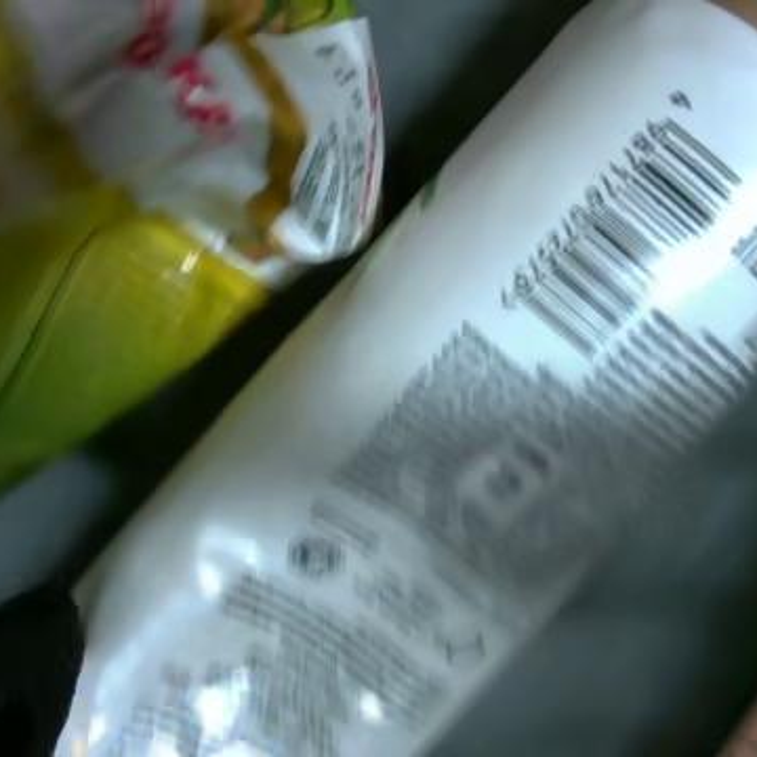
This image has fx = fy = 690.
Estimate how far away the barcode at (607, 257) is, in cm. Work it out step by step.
True size ≈ 3.0 cm
Endpoints: (549, 327), (703, 146)
Apparent size = √((703 - 549)² + (327 - 146)²) = 238 px
Distance from the camera = focal length × true size / apparent size = 690 × 3.0 / 238 = 8.7 cm
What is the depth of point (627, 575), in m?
0.143
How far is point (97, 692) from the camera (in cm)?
9.2
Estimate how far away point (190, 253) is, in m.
0.090
